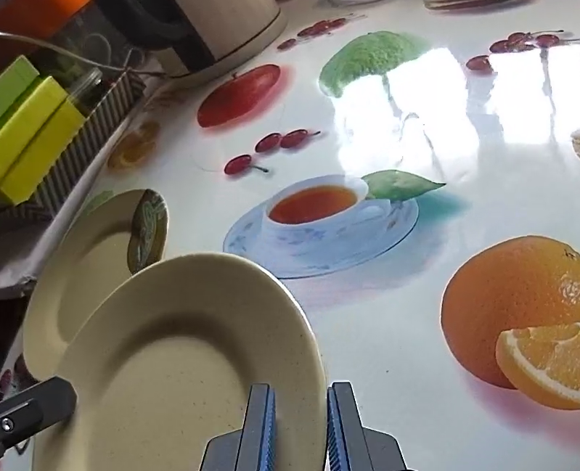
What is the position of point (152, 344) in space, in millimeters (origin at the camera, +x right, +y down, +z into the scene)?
(-54, 42, 167)

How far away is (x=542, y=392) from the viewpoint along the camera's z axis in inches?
4.99

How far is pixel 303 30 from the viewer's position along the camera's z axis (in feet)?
1.335

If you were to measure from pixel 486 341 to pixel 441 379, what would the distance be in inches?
0.86

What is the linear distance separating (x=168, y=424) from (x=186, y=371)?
0.067 ft

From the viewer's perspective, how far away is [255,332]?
5.54 inches

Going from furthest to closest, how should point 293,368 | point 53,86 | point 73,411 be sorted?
point 53,86, point 73,411, point 293,368

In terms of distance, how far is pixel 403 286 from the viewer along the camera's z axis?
18.1cm

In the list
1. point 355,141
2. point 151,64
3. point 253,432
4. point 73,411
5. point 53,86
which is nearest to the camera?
point 253,432

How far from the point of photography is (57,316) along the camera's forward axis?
0.940 feet

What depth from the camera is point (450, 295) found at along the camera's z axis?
16.8cm

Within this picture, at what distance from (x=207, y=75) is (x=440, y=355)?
36.5 cm

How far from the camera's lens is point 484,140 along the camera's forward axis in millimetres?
209

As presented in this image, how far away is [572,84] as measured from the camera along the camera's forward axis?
8.07 inches

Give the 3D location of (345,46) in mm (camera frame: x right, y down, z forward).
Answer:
(44, -155, 342)

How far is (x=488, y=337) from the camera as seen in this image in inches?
5.88

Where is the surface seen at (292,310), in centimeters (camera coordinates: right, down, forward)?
(0.1, 2.3, 13.5)

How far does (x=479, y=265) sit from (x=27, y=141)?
1.554ft

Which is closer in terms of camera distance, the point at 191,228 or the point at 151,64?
the point at 191,228

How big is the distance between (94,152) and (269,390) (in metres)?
0.443

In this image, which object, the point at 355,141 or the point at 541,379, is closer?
the point at 541,379

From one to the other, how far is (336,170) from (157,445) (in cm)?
17.1

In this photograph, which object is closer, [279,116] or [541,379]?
[541,379]
